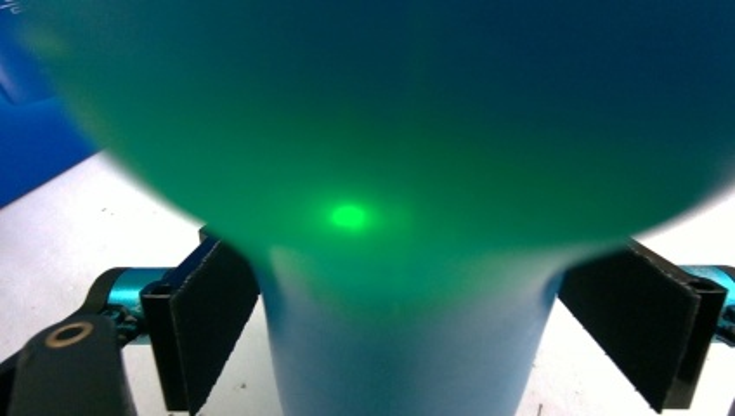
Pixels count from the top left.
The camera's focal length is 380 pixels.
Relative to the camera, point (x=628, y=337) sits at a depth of 7.5 centimeters.
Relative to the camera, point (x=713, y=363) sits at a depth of 14.8 centimeters.
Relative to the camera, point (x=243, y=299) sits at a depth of 9.1 centimeters.
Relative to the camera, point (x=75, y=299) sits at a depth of 17.9 centimeters.
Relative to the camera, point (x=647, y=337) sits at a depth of 7.1 centimeters.
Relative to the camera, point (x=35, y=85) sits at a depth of 22.0 centimeters.
